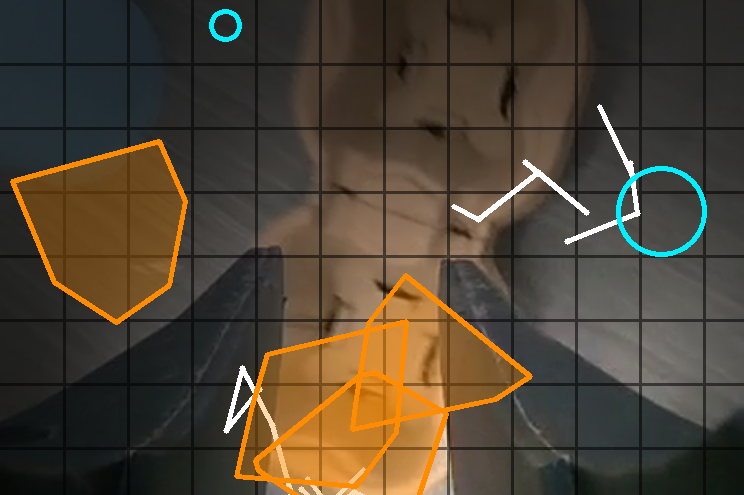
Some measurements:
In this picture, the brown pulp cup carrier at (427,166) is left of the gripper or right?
Right.

